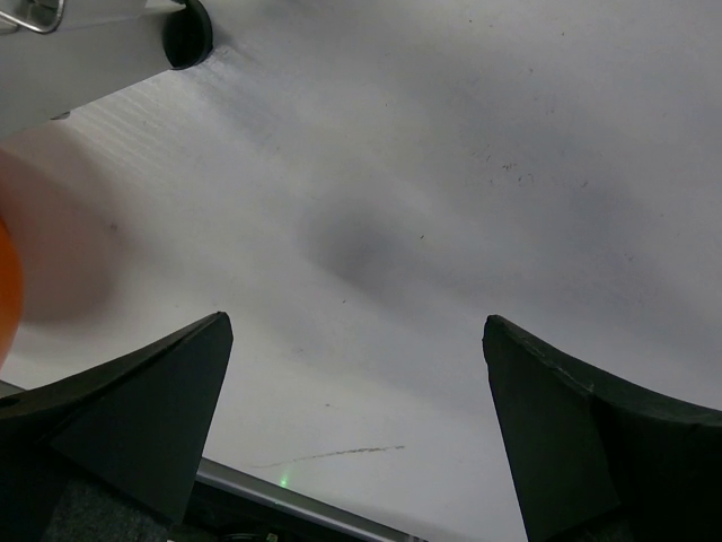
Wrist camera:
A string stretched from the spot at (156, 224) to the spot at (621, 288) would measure 202 mm.
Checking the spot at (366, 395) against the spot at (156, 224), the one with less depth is the spot at (156, 224).
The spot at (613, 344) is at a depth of 211 mm.
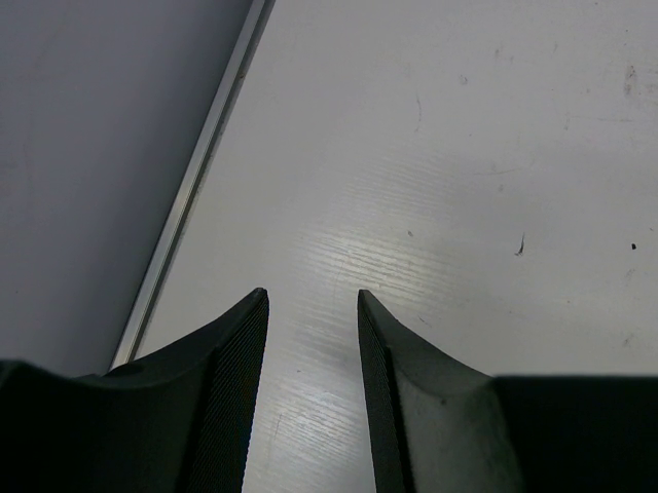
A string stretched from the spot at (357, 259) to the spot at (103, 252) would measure 170 mm.
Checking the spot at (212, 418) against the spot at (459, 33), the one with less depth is the spot at (212, 418).
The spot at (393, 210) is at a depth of 268 mm.
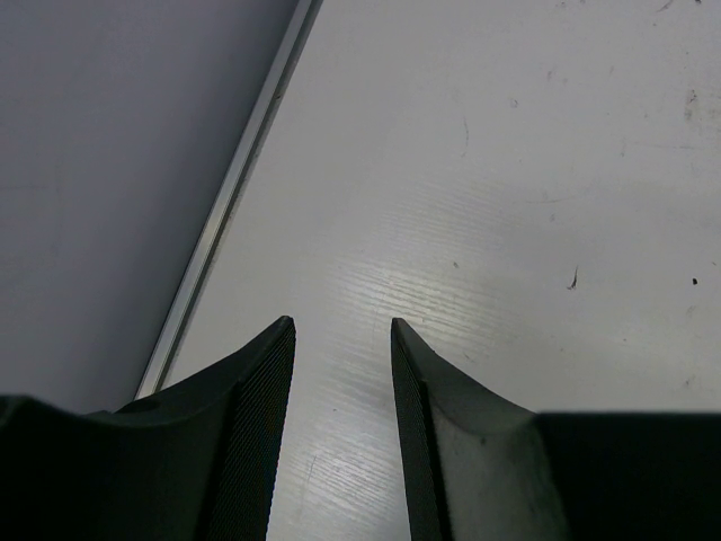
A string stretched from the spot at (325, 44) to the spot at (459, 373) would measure 294 mm.
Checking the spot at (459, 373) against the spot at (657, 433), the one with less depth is the spot at (657, 433).
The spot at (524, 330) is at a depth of 257 mm.
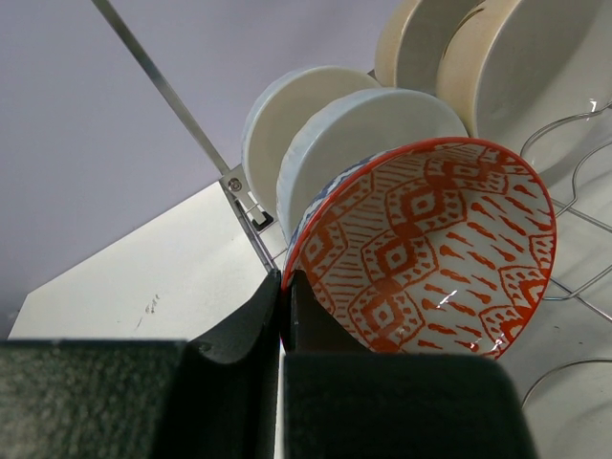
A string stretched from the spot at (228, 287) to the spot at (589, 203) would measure 300 mm.
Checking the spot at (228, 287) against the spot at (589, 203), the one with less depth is the spot at (589, 203).
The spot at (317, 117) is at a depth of 207 mm.
